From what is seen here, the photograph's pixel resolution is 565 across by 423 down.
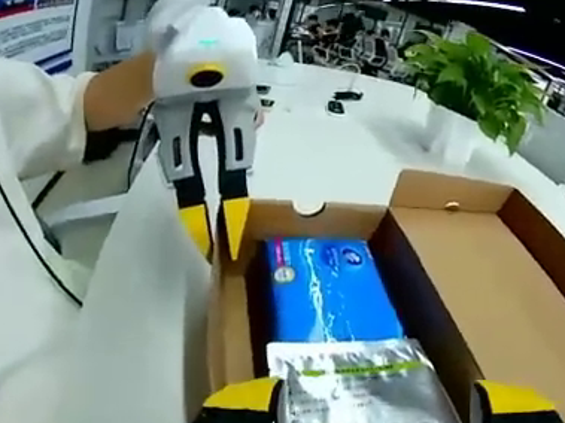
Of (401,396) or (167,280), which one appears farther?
(167,280)

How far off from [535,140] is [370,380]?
1.953 m

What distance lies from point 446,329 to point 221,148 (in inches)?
8.48

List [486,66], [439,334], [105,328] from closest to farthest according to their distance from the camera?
[439,334], [105,328], [486,66]

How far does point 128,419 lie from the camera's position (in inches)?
7.07

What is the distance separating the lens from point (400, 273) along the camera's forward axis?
0.805 feet

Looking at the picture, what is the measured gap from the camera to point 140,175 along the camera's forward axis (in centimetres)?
45.8

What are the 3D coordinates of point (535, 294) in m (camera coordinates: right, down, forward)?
(0.215, 0.070, 0.199)

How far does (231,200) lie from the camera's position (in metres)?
0.235

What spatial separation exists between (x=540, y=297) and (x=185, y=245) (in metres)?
0.364

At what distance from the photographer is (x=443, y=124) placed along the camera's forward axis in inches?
25.72

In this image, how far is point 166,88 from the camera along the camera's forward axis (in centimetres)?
19.8

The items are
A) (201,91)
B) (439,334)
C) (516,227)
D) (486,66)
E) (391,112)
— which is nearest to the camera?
(439,334)

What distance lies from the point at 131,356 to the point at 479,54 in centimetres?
78.5

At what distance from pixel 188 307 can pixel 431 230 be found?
0.235 metres

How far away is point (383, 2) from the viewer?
4494 mm

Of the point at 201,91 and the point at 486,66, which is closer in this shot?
the point at 201,91

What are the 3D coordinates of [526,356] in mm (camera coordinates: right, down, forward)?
(160, 99, 147)

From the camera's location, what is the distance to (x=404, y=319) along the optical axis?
0.227 m

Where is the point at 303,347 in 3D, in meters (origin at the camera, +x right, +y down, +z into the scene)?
(0.010, 0.085, 0.184)

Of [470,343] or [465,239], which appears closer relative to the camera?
[470,343]

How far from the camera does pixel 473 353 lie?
5.94 inches

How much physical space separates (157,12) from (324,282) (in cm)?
23.6
